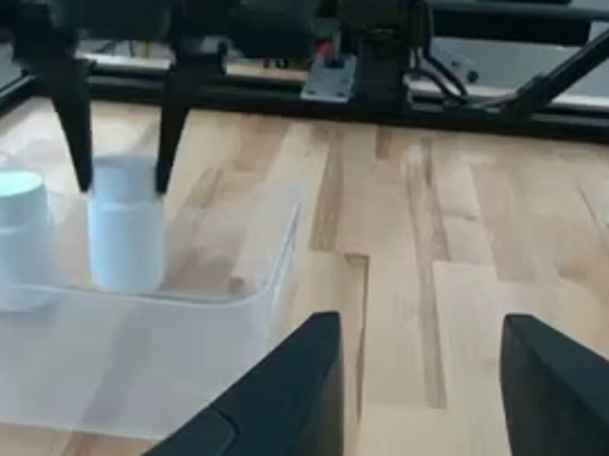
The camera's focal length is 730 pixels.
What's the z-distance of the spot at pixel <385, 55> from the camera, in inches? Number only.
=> 27.6
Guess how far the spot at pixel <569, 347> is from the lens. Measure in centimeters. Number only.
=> 9.0
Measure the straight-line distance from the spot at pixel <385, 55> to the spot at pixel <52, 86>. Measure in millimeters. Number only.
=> 407
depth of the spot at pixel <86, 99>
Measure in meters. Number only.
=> 0.373
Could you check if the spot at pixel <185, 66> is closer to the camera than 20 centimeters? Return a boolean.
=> False
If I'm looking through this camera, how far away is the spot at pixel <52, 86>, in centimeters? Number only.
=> 36.1
